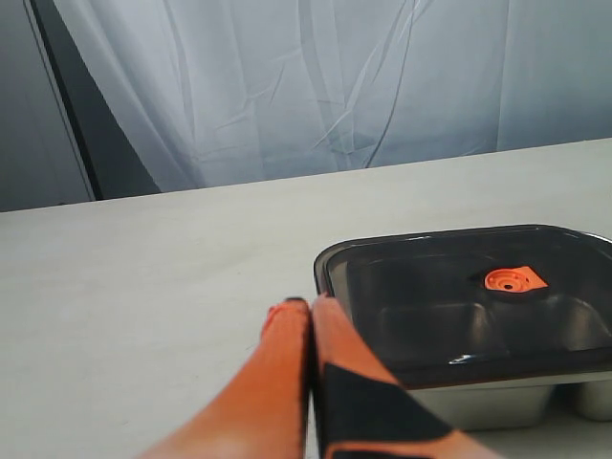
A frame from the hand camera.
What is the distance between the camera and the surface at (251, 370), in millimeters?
Approximately 83 millimetres.
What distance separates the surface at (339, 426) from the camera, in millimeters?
It's 65 millimetres away.
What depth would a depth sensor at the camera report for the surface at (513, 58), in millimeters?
747 millimetres from the camera.
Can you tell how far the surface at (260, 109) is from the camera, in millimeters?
The camera is 748 millimetres from the surface at (260, 109).
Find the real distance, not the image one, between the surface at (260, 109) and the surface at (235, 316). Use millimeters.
Around 405 millimetres, point to point.
